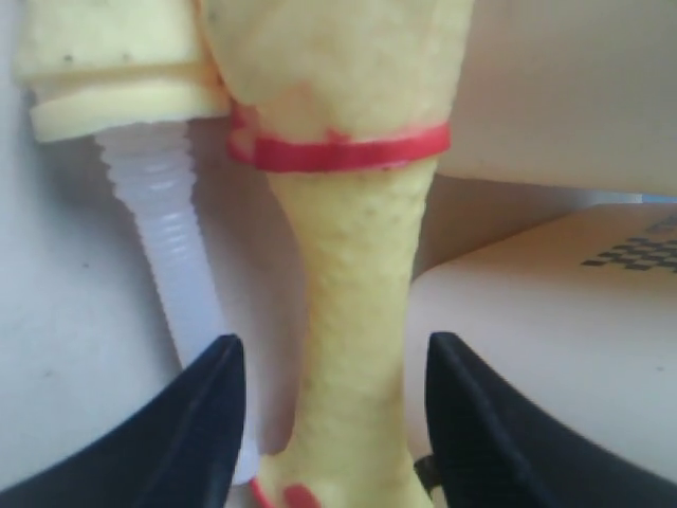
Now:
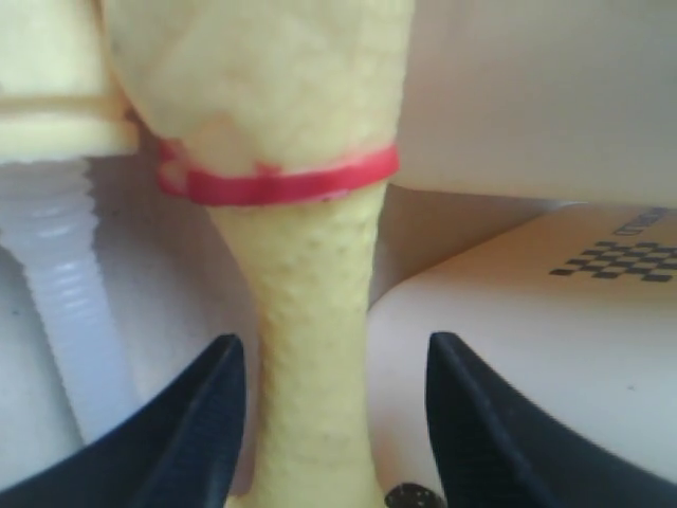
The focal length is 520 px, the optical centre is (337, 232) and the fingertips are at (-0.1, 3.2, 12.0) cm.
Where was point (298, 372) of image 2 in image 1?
[345, 335]
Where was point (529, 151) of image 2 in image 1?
[571, 141]
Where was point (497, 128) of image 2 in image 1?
[542, 117]
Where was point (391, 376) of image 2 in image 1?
[421, 352]
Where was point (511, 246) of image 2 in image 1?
[543, 238]
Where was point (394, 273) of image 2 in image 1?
[429, 258]
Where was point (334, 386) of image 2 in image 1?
[377, 350]
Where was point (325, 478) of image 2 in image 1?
[361, 437]
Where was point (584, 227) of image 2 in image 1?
[615, 224]
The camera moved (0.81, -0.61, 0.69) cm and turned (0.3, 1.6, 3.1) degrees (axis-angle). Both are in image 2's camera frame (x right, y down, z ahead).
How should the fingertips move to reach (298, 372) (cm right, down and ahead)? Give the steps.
Same point in image 1: (345, 335)
Lens distortion: small
With the camera's turn undone = (345, 335) rotated by (-0.3, -1.6, -3.1) degrees = (336, 338)
Disparity in x = 336 - 298 = 38 px
Pixels from centre = 336 - 337 = -1 px
Depth = (focal length * move right - pixels from centre * move ahead) / disparity = (520 * 0.81 - (-1) * 0.69) / 38 = (421.2 - (-0.69)) / 38 = 421.89 / 38 = 11.1 cm
Right of the camera = (x - centre x) * depth / focal length = (298 - 337) * 11.1 / 520 = -0.8 cm
Down from the camera = (y - centre y) * depth / focal length = (372 - 232) * 11.1 / 520 = 3.0 cm
Offset = (right, down, depth) - fingertips = (-0.8, 3.0, 11.1) - (-0.1, 3.2, 12.0) = (-0.7, -0.2, -0.9) cm
Between the fingers? yes
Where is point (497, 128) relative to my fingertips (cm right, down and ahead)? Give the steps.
Same point in image 1: (542, 117)
Lens distortion: small
With the camera's turn undone = (542, 117) rotated by (-0.3, -1.6, -3.1) degrees = (519, 111)
Disparity in x = 519 - 497 = 22 px
Pixels from centre = 519 - 337 = 182 px
Depth = (focal length * move right - pixels from centre * move ahead) / disparity = (520 * 0.81 - 182 * 0.69) / 22 = (421.2 - 125.58) / 22 = 295.62 / 22 = 13.4 cm
Right of the camera = (x - centre x) * depth / focal length = (497 - 337) * 13.4 / 520 = 4.1 cm
Down from the camera = (y - centre y) * depth / focal length = (128 - 232) * 13.4 / 520 = -2.7 cm
Offset = (right, down, depth) - fingertips = (4.1, -2.7, 13.4) - (-0.1, 3.2, 12.0) = (4.2, -5.9, 1.4) cm
Between the fingers? no
